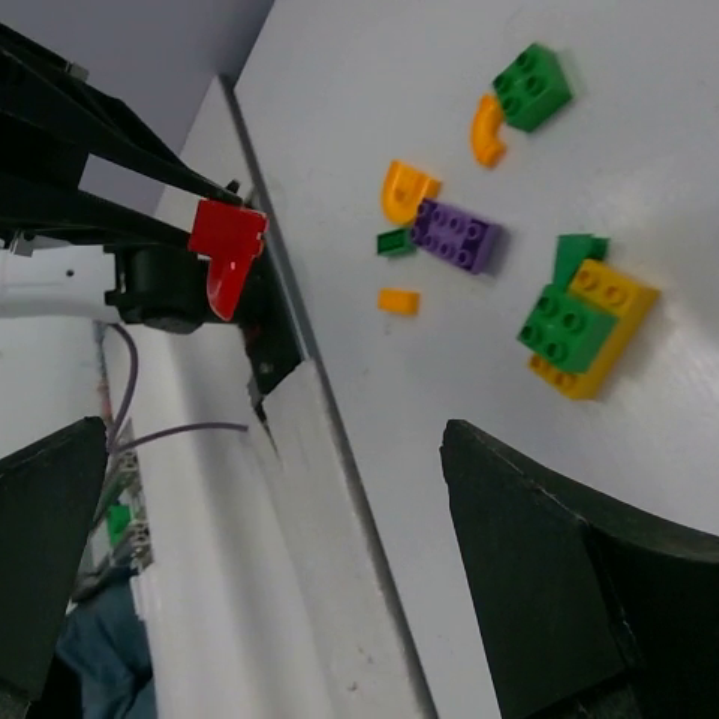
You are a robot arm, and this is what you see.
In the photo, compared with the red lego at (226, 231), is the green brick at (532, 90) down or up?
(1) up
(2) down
(1)

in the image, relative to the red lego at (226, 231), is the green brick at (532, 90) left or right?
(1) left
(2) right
(2)

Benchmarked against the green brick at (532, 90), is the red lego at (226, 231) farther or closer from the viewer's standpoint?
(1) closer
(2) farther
(1)

